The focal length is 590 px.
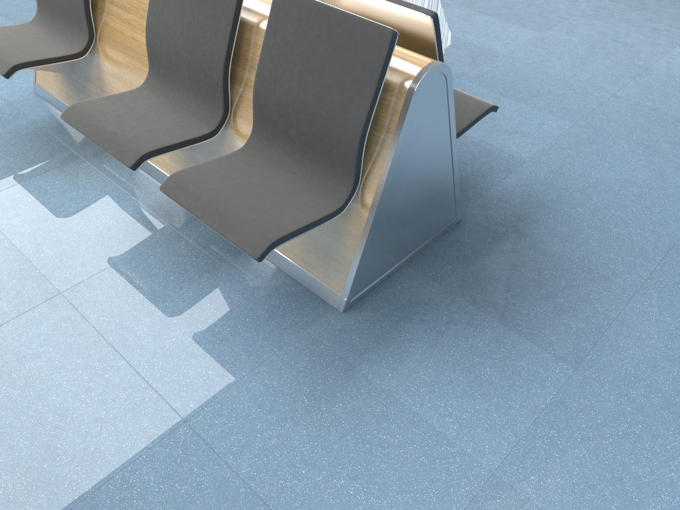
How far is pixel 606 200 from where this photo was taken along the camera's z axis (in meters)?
2.59

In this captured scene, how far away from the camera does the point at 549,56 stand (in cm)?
372

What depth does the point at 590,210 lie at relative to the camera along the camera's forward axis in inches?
99.7

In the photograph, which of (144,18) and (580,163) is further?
(580,163)

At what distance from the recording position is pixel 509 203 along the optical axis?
2.56 metres

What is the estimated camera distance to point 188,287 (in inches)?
83.5

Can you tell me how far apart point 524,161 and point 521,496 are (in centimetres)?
169

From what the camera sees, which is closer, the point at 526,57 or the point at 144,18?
the point at 144,18

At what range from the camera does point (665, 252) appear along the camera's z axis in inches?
92.3

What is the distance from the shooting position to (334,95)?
71.0 inches

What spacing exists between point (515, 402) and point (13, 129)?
262 cm

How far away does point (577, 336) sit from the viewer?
2.01m

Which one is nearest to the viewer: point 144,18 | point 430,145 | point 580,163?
point 430,145

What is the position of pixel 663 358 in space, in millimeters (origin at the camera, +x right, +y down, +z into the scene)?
(1068, 343, 1946)

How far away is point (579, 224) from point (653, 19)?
269 cm

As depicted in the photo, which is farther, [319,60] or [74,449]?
[319,60]

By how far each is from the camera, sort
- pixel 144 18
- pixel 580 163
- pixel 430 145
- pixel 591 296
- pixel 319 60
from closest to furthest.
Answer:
pixel 319 60, pixel 430 145, pixel 591 296, pixel 144 18, pixel 580 163

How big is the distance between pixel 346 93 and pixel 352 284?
2.06 feet

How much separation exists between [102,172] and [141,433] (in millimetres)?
1383

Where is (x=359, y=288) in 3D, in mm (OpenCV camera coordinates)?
(69, 118, 2068)

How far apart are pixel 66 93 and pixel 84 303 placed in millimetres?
1417

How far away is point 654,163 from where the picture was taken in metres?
2.83

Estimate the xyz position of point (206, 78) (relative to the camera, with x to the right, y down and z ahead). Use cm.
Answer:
(-49, -65, 218)
